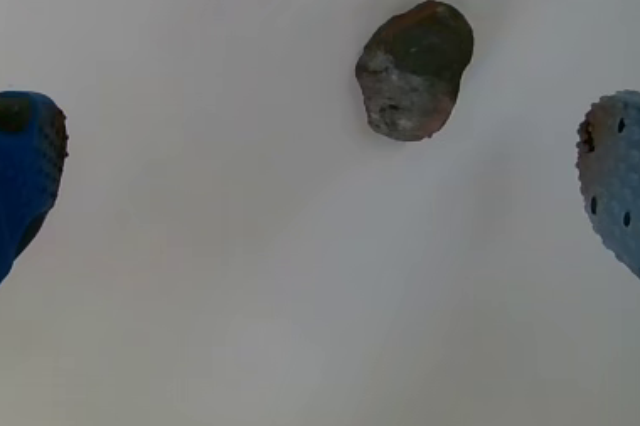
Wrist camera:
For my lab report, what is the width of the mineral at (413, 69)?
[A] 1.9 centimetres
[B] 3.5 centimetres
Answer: [A] 1.9 centimetres
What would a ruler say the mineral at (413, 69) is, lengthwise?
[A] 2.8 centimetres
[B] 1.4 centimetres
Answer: [A] 2.8 centimetres
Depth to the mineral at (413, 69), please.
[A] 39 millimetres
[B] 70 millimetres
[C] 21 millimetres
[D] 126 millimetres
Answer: [D] 126 millimetres
